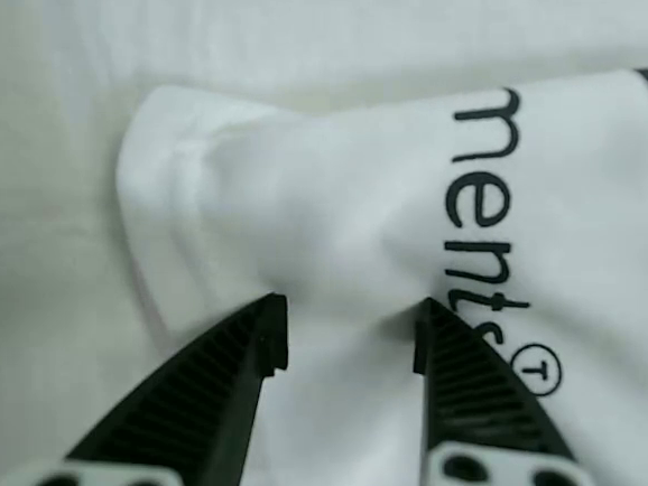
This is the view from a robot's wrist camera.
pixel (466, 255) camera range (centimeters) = 11.4
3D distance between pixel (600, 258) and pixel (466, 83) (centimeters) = 4.8
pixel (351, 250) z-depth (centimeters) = 11.7
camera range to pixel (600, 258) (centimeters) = 11.1
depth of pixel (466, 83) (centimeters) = 11.6
